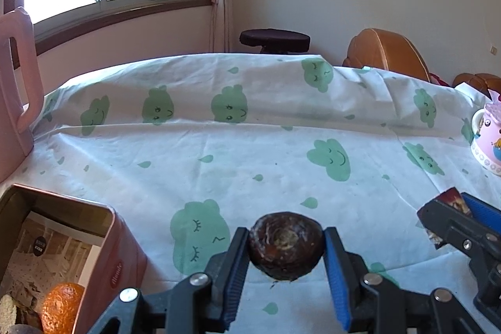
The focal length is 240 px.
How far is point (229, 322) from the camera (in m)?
0.069
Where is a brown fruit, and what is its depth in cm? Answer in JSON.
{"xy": [287, 244], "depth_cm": 10.5}
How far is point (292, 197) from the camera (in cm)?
19.6
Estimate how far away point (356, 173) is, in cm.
22.8
